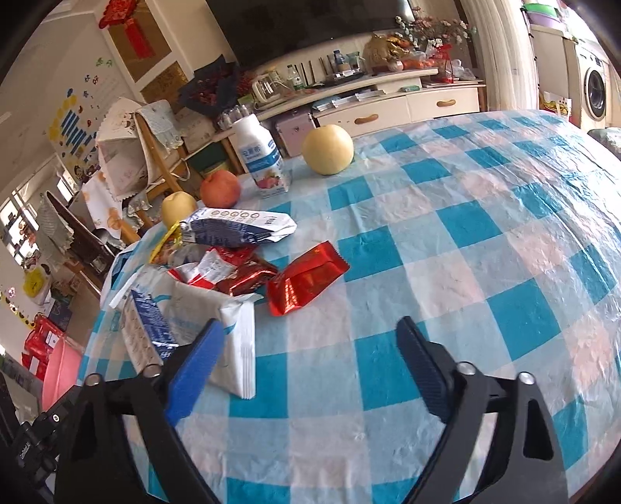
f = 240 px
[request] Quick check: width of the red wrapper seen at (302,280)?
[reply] 3.8 centimeters
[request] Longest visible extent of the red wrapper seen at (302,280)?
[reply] 7.7 centimeters
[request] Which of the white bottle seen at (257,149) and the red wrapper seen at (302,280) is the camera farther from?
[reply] the white bottle
